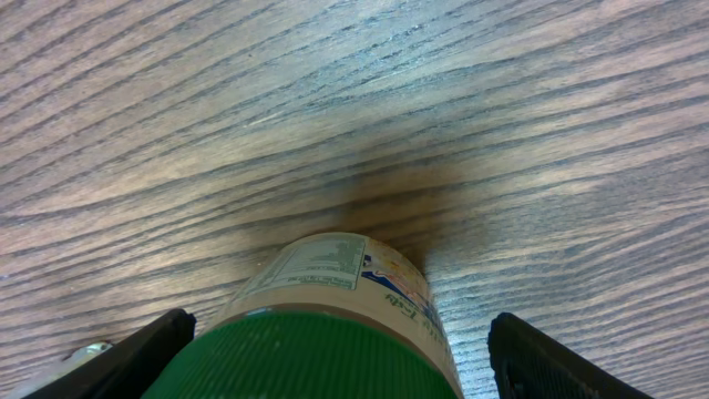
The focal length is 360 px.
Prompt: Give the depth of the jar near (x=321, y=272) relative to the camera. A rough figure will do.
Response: 0.09 m

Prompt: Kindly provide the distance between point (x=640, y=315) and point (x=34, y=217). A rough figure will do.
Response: 0.22 m

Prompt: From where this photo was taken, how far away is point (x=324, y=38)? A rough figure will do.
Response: 0.12 m

